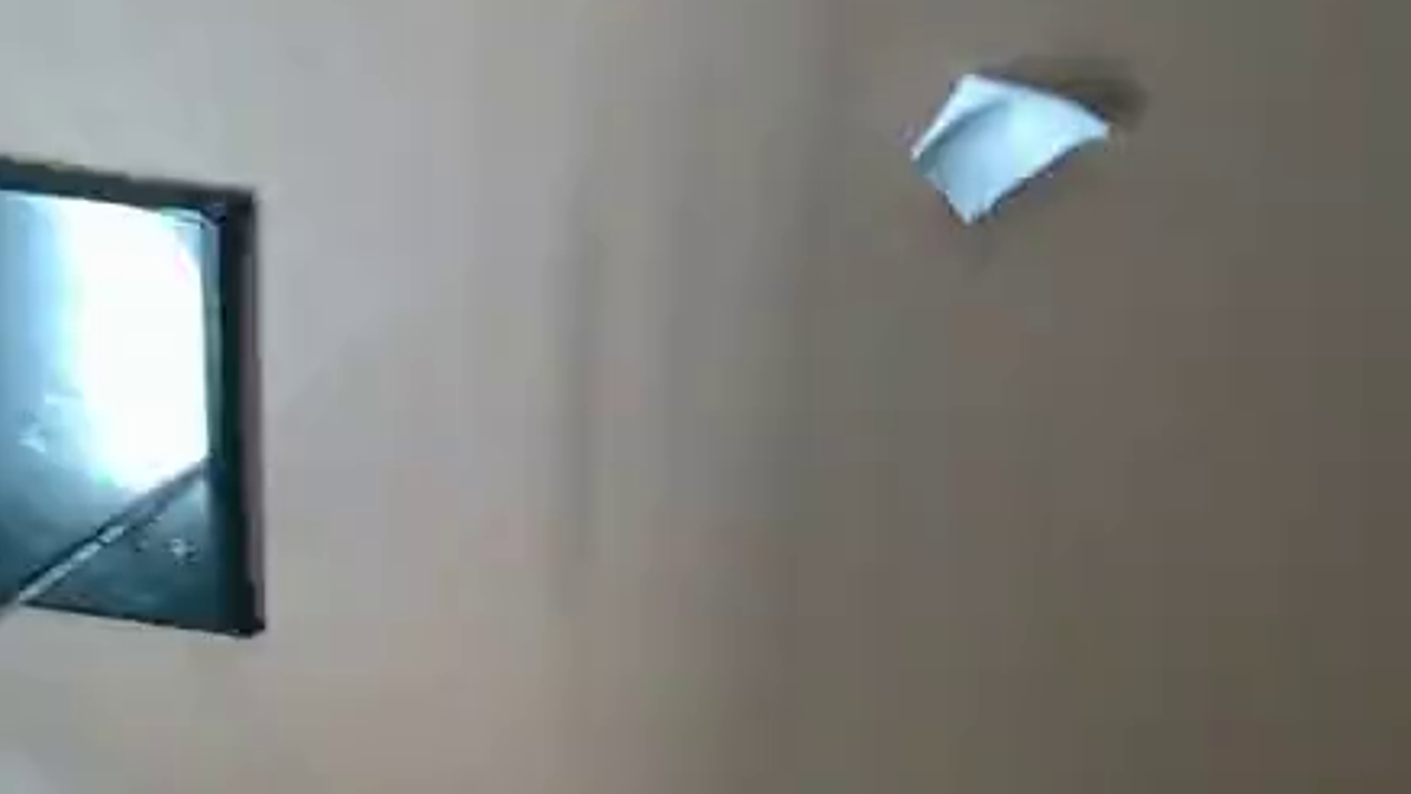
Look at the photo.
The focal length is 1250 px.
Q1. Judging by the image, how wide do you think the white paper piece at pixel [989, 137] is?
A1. I'd estimate 59 millimeters.

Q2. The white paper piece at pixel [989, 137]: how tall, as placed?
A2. I'd say 17 millimeters.

